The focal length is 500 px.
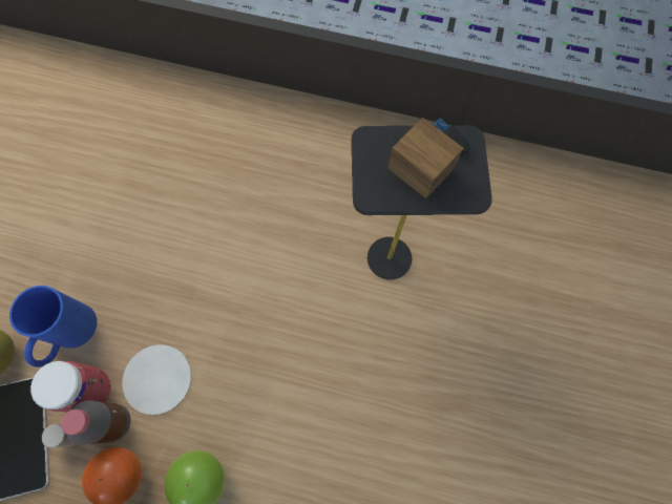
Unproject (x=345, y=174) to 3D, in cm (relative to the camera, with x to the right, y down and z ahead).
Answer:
(1.8, -13.6, 88.3)

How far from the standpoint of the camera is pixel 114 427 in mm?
693

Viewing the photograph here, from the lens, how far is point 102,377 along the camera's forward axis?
0.736m

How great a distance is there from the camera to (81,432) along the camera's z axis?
2.086 feet

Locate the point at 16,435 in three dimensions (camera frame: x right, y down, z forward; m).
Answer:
(-0.466, 0.267, 0.730)

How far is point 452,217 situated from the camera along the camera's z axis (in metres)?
0.857

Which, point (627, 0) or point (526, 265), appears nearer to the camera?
point (526, 265)

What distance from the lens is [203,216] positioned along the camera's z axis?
85.4 cm

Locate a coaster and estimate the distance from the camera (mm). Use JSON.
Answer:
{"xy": [156, 379], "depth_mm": 761}

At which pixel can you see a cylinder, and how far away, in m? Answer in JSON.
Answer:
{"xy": [56, 437], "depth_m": 0.691}

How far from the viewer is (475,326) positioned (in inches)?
31.34

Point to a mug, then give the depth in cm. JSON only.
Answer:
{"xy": [43, 313], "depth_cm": 76.2}

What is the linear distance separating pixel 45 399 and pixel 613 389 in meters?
0.811

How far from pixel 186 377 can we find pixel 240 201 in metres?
0.304

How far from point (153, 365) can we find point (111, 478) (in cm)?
16.6

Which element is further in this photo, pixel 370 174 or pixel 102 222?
pixel 102 222

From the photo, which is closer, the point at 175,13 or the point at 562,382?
the point at 562,382

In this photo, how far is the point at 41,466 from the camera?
0.716m

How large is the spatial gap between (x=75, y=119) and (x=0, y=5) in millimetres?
260

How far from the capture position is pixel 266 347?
783 millimetres

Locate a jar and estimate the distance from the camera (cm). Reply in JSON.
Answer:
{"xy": [68, 385], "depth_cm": 65.9}
